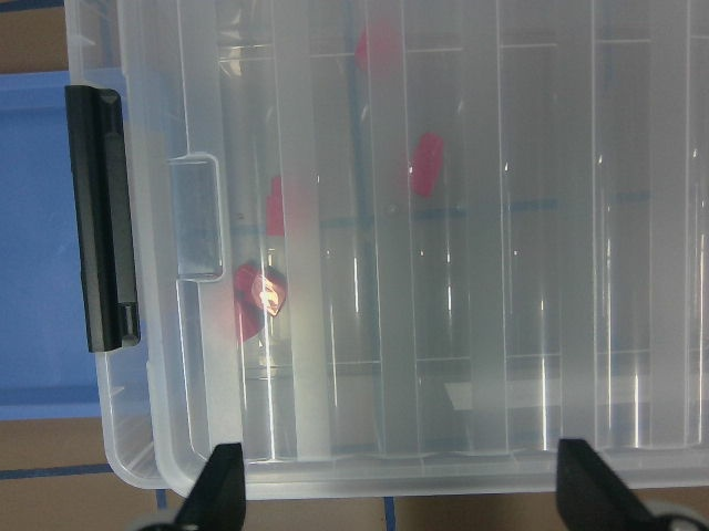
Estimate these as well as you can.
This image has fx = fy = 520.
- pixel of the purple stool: Not in frame.
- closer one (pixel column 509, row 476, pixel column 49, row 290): Pixel column 509, row 476.
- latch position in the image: column 103, row 221
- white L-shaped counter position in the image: No white L-shaped counter in this image.
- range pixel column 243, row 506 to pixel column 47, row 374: 48 cm.
